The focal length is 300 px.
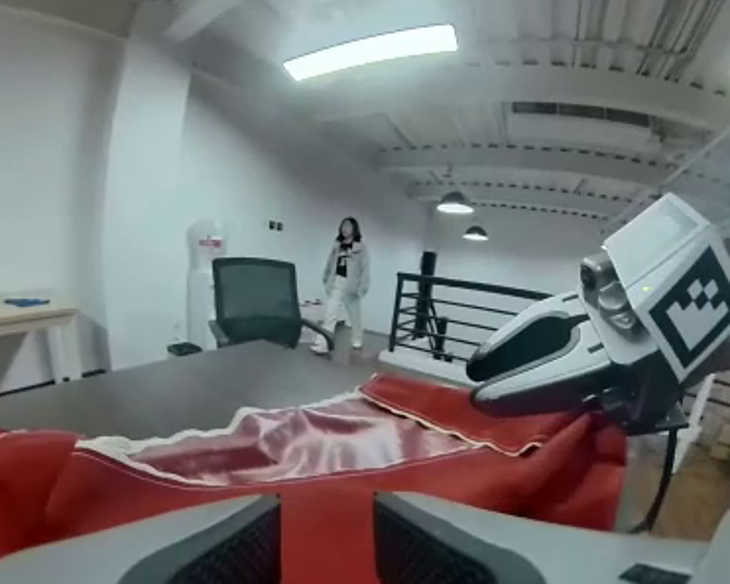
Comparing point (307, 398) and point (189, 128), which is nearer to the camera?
point (307, 398)

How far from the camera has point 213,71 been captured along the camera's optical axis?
7.325 feet

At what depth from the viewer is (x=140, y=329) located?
1.907 metres

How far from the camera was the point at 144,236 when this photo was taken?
1.867 m

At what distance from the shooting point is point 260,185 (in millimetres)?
3047

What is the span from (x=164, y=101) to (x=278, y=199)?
1637 mm

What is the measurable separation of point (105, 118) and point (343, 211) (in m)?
3.197

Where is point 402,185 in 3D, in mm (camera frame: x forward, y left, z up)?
(5898, -756, 2120)

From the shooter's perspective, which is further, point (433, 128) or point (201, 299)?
point (433, 128)

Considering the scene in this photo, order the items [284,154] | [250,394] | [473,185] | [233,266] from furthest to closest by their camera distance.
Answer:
[473,185], [284,154], [233,266], [250,394]

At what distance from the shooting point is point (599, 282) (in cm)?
19.7

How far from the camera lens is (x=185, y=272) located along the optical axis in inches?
94.78

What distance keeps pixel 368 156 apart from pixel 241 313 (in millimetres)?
4030

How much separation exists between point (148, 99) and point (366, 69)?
202.0 centimetres

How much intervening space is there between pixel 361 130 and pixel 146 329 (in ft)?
12.639

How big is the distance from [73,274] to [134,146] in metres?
1.012

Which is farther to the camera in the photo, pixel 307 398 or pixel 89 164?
pixel 89 164

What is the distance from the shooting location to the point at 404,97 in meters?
2.815

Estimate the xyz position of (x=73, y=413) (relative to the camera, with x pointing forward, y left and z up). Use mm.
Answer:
(283, 414, -161)

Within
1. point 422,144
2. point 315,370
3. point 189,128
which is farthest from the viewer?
point 422,144

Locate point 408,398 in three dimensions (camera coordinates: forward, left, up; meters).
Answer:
(0.474, -0.075, -0.175)

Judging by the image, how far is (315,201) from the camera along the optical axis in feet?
12.609

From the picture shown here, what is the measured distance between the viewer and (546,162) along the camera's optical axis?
3.787 metres
